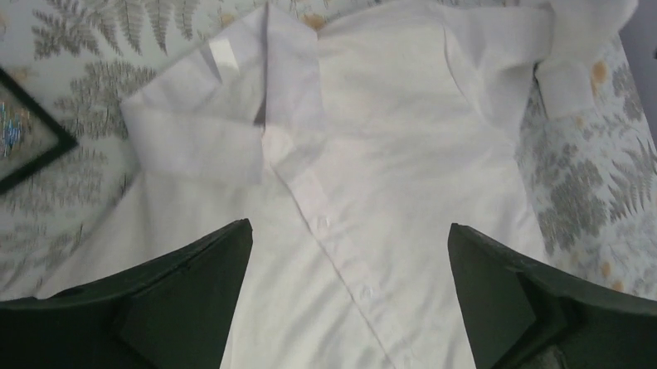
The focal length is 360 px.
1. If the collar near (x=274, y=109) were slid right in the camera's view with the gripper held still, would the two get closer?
yes
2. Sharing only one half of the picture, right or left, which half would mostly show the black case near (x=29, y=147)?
left
